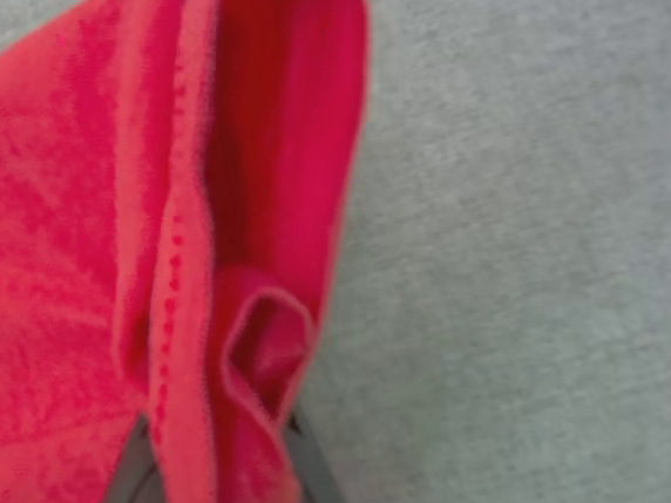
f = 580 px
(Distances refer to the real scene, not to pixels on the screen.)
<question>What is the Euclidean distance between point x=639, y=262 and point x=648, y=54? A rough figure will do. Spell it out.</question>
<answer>two inches</answer>
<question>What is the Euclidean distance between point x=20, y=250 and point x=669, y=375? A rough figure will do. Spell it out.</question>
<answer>five inches</answer>
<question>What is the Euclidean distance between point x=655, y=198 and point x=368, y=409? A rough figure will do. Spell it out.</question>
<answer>three inches</answer>
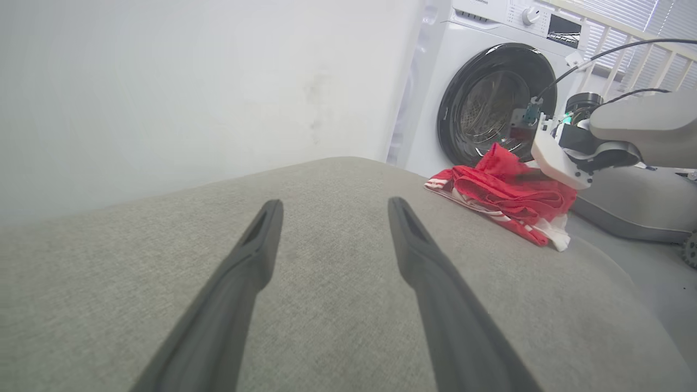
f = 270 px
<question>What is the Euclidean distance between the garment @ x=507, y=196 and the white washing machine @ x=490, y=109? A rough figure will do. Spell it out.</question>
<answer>thirty-three inches</answer>
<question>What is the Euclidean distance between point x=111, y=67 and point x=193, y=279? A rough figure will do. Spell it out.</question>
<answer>fourteen inches</answer>
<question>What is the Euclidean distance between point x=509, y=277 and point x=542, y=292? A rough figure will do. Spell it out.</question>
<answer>one inch</answer>
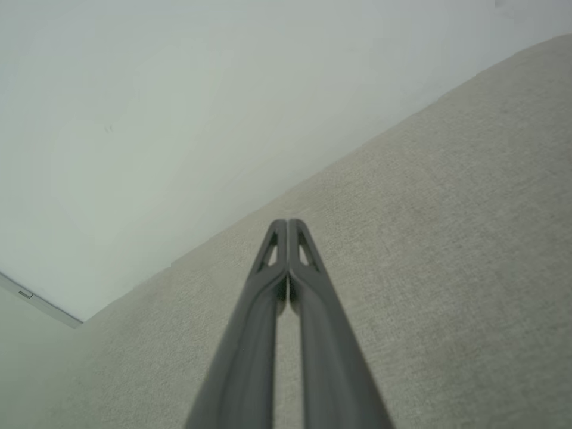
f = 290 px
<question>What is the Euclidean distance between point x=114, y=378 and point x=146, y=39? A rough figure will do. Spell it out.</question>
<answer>twenty-one inches</answer>
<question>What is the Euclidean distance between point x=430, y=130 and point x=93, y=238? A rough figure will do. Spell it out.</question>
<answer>thirty-two inches</answer>
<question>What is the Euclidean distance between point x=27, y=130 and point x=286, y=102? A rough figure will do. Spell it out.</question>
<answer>twenty-two inches</answer>
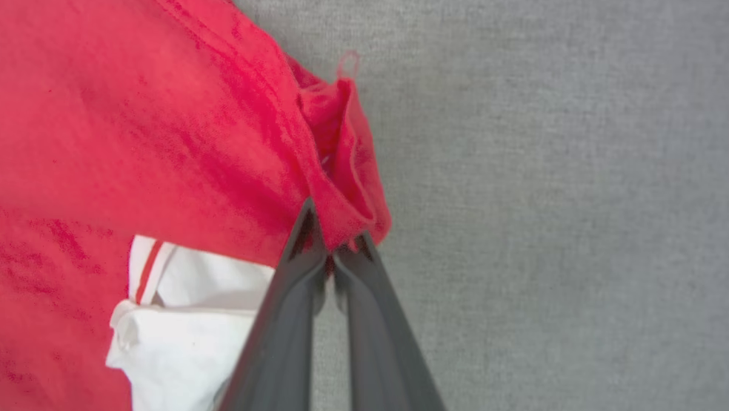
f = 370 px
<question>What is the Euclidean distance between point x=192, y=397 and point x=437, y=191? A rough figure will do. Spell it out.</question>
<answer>five inches</answer>
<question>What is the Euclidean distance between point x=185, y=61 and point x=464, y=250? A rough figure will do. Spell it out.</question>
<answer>six inches</answer>
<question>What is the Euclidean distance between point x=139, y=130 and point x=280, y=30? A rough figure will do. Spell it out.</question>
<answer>three inches</answer>
